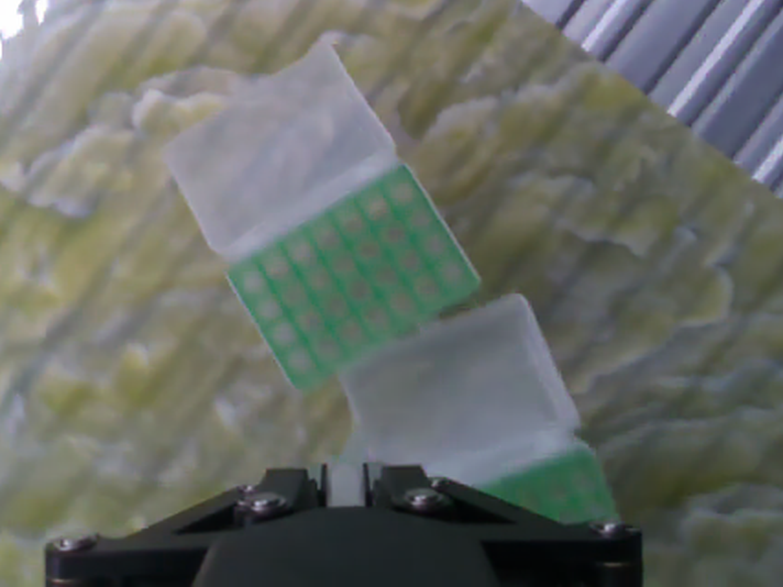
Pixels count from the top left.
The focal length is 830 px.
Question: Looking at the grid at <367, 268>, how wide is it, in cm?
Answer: 8.2

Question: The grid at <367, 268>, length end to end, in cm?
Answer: 12.2

